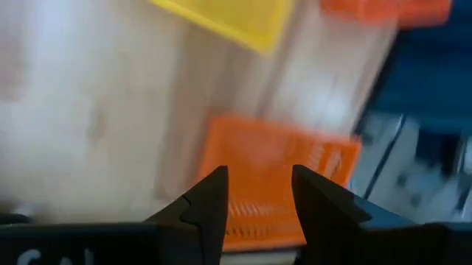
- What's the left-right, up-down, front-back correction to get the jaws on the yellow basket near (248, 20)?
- 2 millimetres left, 78 millimetres up, 133 millimetres forward
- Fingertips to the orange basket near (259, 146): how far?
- approx. 146 millimetres
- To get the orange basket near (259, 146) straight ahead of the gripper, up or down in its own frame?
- down
